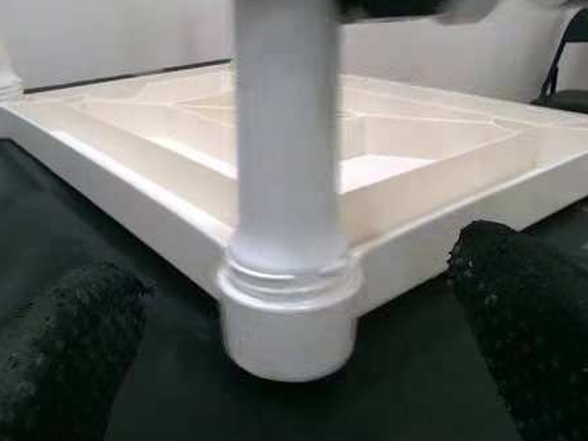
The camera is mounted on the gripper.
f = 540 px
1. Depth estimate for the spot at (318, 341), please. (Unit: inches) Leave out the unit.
7.2
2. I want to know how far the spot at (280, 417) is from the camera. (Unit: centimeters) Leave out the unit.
17.8
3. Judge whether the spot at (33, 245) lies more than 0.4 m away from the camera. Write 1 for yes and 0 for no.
0
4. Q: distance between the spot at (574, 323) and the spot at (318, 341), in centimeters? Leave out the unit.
12.1
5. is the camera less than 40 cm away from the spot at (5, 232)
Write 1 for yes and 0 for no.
1
